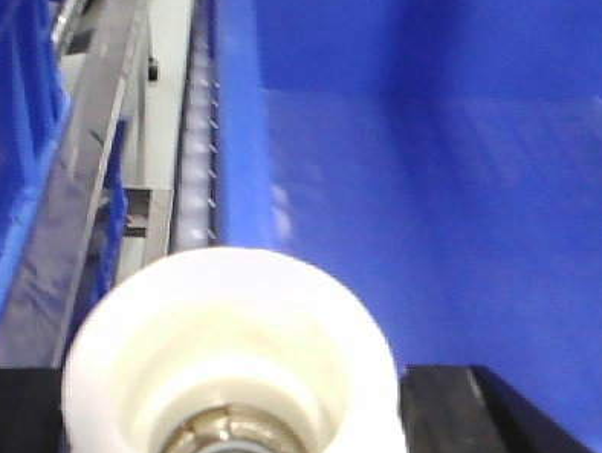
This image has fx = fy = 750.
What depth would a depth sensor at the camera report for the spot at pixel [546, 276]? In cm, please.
48.6

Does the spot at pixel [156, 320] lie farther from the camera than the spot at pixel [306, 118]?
no

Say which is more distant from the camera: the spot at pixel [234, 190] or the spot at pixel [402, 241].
spot at pixel [402, 241]

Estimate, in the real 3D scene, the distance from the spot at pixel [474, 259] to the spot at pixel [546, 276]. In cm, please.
4.3

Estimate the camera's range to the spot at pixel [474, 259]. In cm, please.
49.1

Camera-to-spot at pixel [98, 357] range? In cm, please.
9.7

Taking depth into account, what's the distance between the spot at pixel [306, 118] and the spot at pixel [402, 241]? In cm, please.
14.2

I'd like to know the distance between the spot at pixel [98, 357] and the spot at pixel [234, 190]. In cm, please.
16.8

